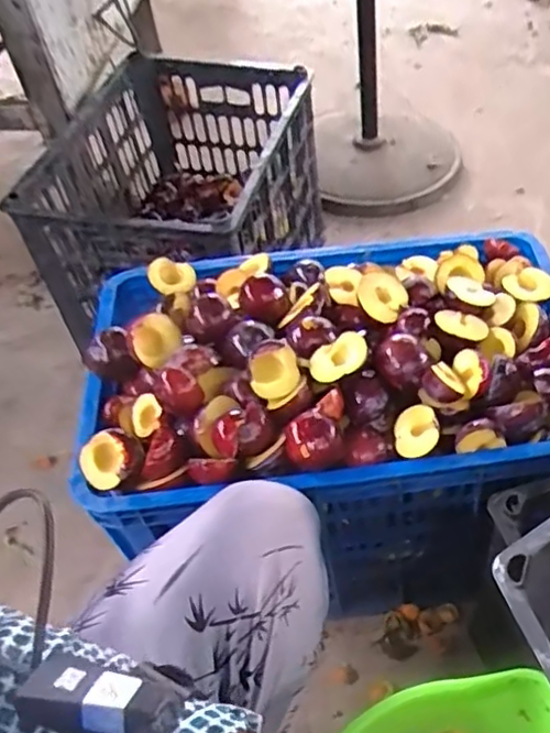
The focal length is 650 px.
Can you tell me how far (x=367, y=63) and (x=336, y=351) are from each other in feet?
3.501

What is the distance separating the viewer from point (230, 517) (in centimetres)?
52.0

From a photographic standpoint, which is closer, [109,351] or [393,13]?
[109,351]

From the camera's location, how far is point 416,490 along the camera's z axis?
25.12 inches

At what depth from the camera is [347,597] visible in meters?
0.797

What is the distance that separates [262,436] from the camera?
644 millimetres

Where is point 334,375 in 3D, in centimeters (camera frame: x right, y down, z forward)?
(6.1, 1.4, 64.5)

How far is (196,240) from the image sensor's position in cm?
101.1

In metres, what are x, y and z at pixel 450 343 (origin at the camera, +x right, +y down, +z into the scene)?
(0.186, -0.020, 0.684)

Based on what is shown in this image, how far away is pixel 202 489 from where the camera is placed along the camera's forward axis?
625 millimetres

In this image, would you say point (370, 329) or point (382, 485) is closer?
point (382, 485)

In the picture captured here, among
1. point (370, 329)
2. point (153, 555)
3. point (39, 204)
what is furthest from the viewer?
point (39, 204)

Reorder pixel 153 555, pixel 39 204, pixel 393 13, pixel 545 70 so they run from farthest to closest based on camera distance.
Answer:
pixel 393 13 → pixel 545 70 → pixel 39 204 → pixel 153 555

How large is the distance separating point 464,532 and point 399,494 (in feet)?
0.459

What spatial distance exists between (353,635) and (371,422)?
327mm

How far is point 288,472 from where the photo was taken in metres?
0.623

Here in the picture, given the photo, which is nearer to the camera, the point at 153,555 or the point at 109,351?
the point at 153,555

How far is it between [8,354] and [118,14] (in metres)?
0.585

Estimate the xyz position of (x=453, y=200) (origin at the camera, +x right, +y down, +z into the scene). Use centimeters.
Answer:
(39.2, -33.6, 146.6)

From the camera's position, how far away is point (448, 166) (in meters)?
1.507

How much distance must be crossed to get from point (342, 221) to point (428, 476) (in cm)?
94.8

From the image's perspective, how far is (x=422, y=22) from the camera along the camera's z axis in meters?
2.055

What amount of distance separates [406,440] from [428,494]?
0.231ft
